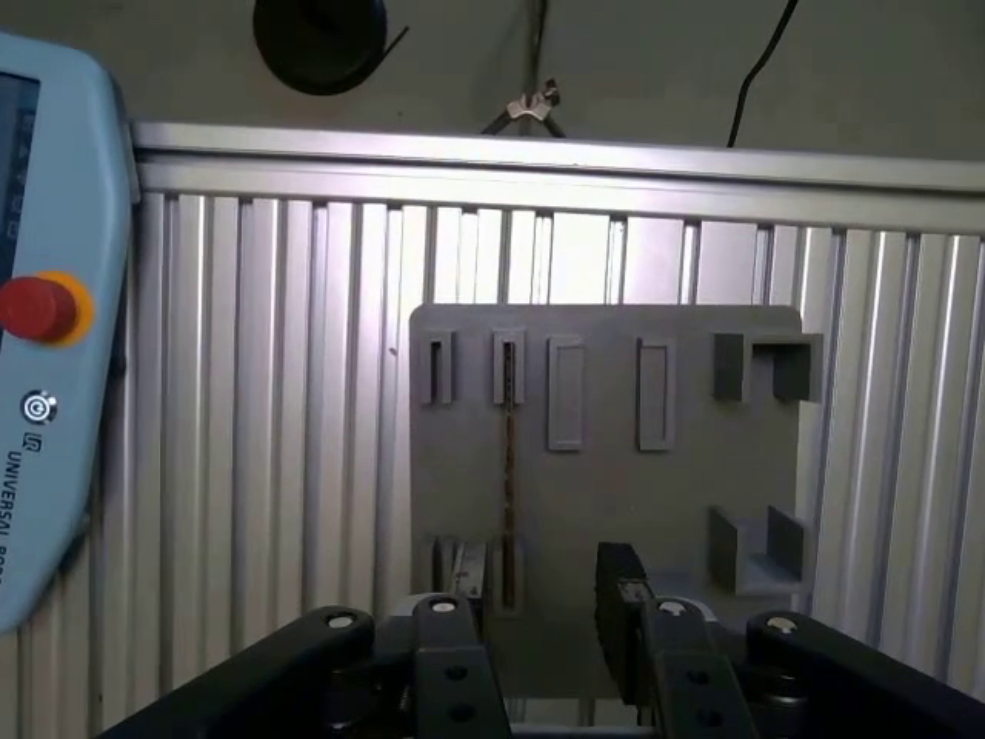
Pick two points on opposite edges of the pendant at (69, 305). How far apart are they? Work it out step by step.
Actual size ~ 24.6 cm
Endpoints: (69, 48), (69, 551)
Size in pixels = 551 - 48 = 503 px
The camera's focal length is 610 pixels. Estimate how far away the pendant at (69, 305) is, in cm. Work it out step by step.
Depth = focal length * actual size / size in pixels = 610 * 24.6 / 503 = 29.8 cm
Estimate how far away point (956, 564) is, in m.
0.334
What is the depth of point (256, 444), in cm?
33.0
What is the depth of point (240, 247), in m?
0.325
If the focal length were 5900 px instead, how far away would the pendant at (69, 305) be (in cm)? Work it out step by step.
Depth = focal length * actual size / size in pixels = 5900 * 24.6 / 503 = 288.5 cm
